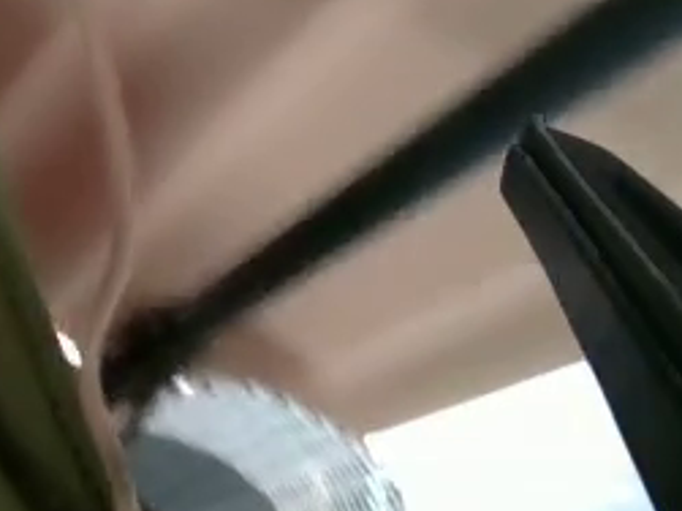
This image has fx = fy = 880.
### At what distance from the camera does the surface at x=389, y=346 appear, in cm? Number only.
117.4

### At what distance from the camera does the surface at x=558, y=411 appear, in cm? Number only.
117.6

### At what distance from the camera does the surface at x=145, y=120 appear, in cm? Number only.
73.2

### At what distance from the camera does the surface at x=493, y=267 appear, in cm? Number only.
99.4

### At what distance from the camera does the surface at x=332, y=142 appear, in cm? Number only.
78.8

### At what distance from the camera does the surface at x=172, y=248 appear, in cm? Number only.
93.3

